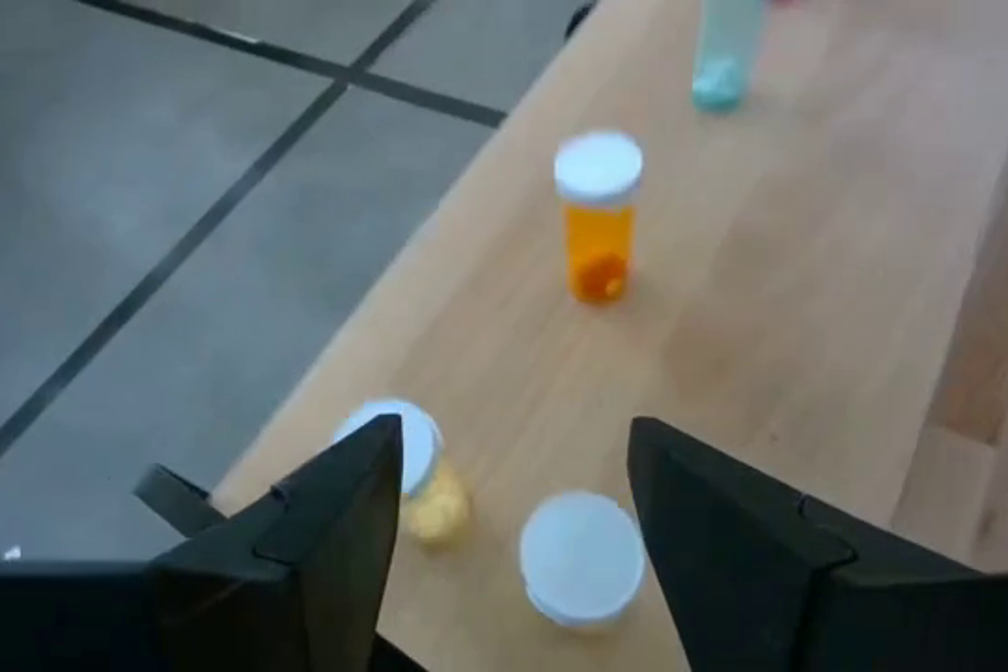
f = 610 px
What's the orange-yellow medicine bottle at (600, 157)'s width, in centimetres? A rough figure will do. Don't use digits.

two centimetres

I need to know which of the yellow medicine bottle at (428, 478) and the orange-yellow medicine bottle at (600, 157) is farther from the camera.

the orange-yellow medicine bottle

